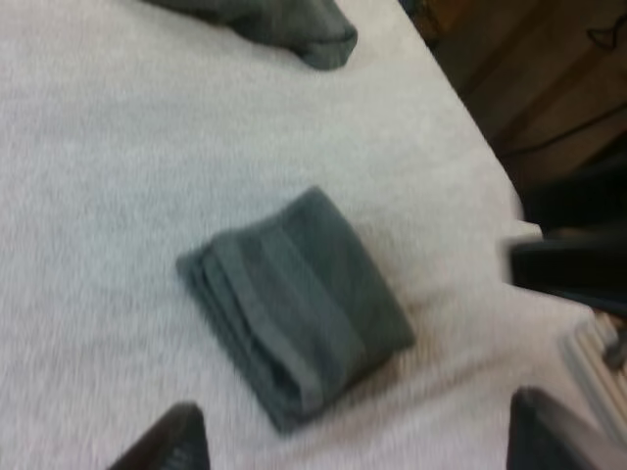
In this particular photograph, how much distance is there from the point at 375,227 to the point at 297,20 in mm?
186

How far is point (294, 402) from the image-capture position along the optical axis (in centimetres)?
35.7

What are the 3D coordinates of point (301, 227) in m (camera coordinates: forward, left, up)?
(0.427, 0.018, 0.013)

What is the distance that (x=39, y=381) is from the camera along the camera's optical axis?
0.314 metres

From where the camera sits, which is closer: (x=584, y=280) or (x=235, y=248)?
(x=584, y=280)

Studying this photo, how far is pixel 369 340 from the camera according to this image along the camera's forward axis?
0.407m

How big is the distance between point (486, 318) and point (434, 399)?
0.102 meters

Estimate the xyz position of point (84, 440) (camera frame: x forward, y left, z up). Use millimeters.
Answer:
(316, 127, -102)

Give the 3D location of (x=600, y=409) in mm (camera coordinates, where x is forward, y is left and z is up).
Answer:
(518, -236, -141)

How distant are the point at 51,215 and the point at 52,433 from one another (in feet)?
0.416

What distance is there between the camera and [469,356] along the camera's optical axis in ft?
1.567

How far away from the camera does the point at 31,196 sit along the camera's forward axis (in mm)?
360

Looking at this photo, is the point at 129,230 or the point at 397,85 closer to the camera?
the point at 129,230

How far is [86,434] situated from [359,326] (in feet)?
0.587

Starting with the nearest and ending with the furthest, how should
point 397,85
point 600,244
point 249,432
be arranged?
point 600,244 < point 249,432 < point 397,85

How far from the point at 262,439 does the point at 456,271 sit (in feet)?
0.776

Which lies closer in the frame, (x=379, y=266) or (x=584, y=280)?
(x=584, y=280)

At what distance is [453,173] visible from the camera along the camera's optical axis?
1.893 ft

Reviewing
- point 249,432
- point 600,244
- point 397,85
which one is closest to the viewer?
point 600,244

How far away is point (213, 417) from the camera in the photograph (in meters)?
0.350

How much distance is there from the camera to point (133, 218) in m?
0.386

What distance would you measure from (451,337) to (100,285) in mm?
268

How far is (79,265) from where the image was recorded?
0.352 m
